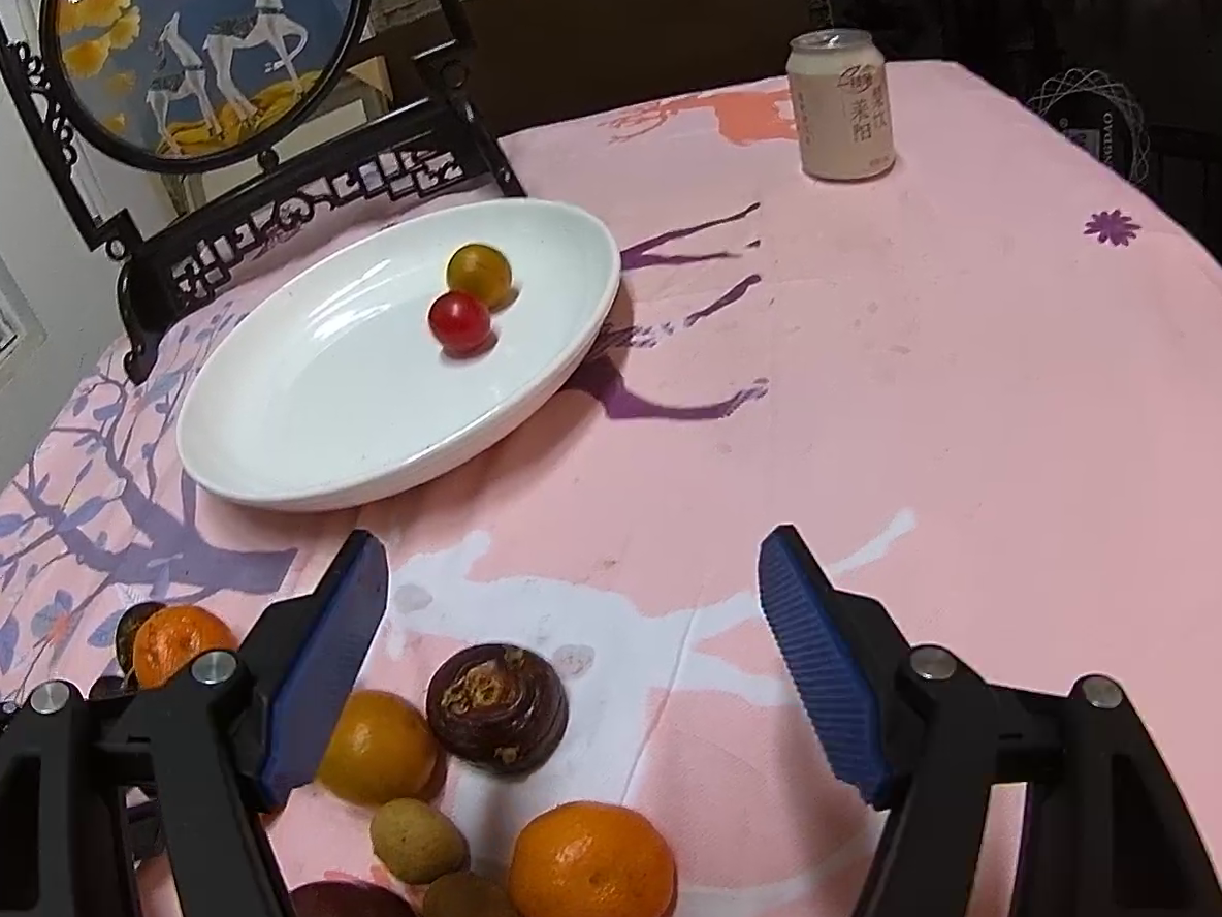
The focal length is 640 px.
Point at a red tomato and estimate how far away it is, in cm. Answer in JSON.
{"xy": [457, 317], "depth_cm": 30.5}
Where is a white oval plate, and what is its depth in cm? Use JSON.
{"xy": [330, 401], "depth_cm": 32.8}
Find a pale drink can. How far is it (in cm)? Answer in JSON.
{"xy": [835, 69], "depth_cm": 32.2}
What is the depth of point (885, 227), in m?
0.309
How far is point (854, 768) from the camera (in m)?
0.067
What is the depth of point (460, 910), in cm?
11.0
